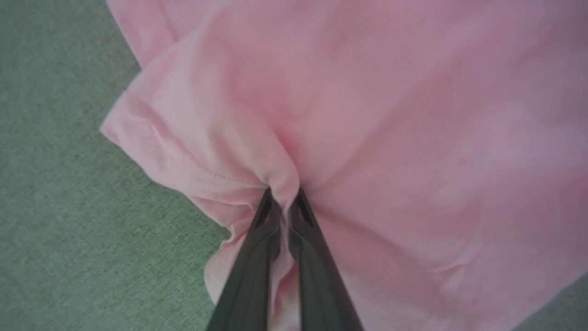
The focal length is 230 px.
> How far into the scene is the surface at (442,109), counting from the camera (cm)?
13.6
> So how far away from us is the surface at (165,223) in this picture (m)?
0.111
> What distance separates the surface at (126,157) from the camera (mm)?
113
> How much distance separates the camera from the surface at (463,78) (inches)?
5.4
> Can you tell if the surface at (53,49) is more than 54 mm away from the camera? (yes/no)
Yes
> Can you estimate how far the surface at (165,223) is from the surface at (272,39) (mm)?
113
